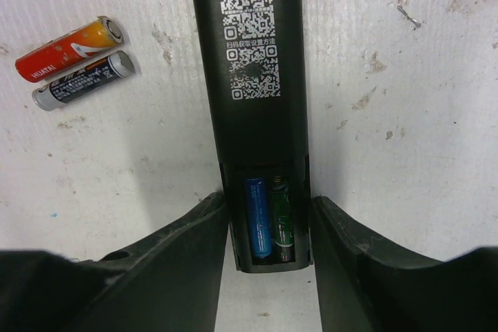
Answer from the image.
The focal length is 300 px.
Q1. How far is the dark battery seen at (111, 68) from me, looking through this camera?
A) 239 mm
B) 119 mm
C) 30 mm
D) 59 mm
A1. B

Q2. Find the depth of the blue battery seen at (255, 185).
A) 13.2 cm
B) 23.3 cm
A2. A

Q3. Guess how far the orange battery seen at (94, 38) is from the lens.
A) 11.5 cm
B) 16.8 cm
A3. A

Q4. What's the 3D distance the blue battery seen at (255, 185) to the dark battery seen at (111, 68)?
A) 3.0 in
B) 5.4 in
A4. A

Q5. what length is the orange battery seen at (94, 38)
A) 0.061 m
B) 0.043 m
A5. B

